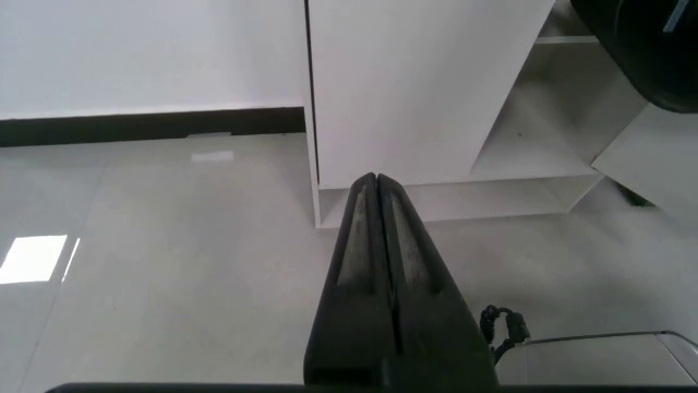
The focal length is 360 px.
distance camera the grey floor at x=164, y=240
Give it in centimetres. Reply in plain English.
Around 54 centimetres.

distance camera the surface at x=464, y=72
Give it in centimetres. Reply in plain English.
Around 35 centimetres.

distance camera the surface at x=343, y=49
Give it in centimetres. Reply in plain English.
Around 32 centimetres.

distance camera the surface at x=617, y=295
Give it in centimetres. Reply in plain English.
Around 54 centimetres.

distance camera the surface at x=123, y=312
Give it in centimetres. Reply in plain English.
Around 49 centimetres.

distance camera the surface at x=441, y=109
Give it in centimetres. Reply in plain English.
Around 39 centimetres.

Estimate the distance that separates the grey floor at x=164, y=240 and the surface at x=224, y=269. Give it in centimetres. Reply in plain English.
11 centimetres or so.

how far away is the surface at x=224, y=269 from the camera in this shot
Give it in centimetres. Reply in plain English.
The depth is 53 centimetres.

